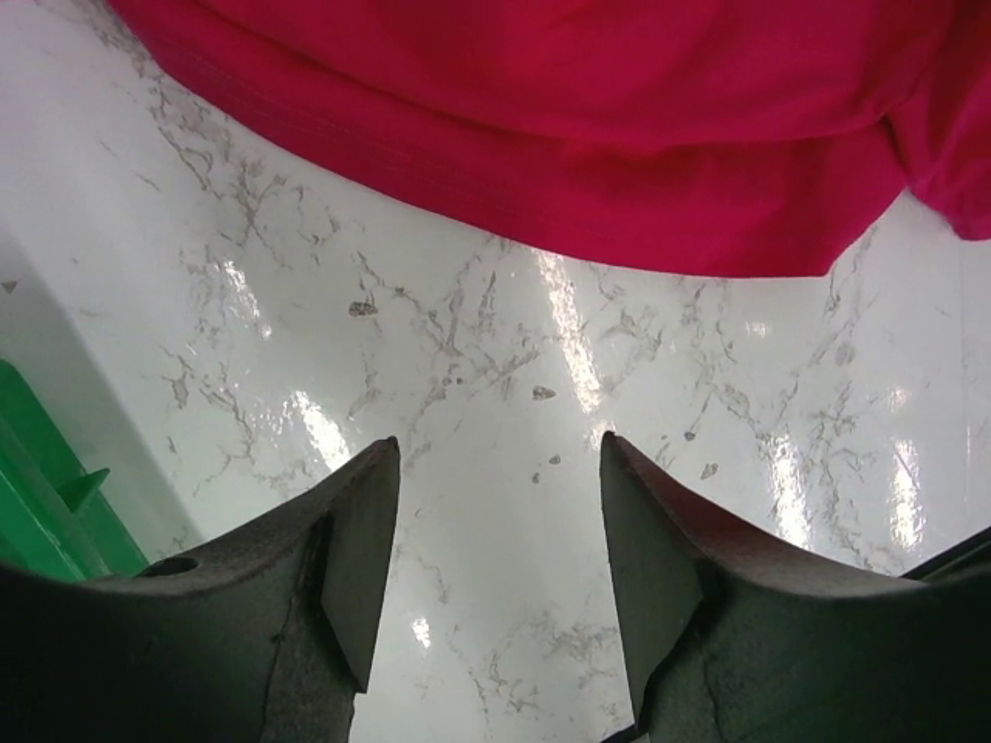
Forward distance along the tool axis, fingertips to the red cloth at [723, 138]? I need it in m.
The red cloth at [723, 138] is 0.140 m ahead.
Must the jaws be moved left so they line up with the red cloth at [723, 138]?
No
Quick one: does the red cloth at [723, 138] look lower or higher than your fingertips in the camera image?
The red cloth at [723, 138] is higher in the camera image.
